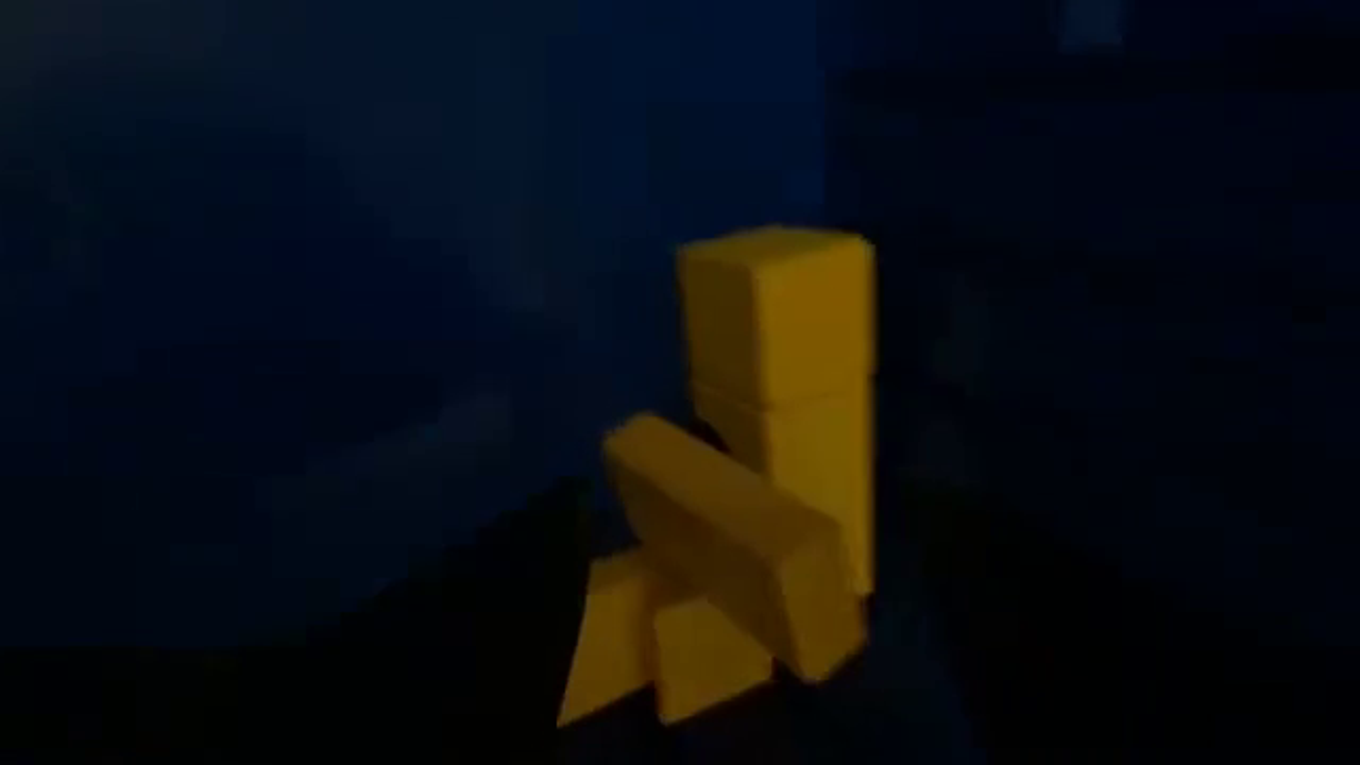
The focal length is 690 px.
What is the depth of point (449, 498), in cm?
13.6
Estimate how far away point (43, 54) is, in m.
0.09
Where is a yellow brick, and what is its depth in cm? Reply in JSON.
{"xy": [715, 661], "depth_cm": 14.7}
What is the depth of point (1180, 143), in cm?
11.3
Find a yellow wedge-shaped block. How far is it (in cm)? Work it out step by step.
Location: (610, 672)
Endpoints: (602, 706), (637, 551)
Size in the image = sqrt((637 - 602)**2 + (706 - 551)**2) = 159 px
Real size ~ 3.3 cm
Depth = focal length * real size / size in the image = 690 * 3.3 / 159 = 14.3 cm
